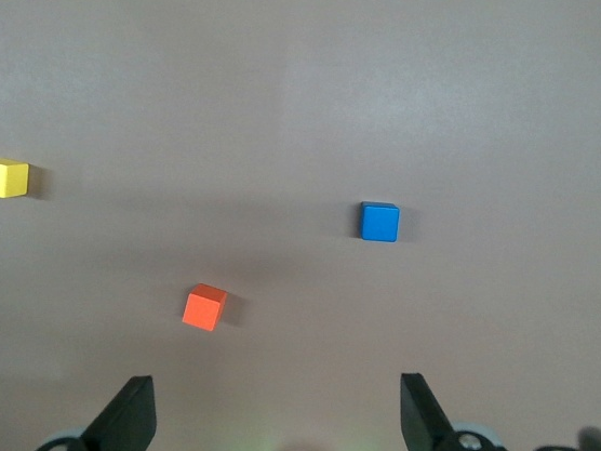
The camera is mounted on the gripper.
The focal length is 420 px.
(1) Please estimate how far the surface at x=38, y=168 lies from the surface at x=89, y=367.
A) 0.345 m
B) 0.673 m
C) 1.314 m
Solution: A)
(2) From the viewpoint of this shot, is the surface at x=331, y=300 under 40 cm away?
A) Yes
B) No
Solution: B)
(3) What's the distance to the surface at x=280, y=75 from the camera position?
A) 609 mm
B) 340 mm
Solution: A)
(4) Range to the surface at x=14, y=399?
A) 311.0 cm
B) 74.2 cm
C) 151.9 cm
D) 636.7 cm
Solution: B)
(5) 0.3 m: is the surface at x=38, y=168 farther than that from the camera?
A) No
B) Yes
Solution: B)
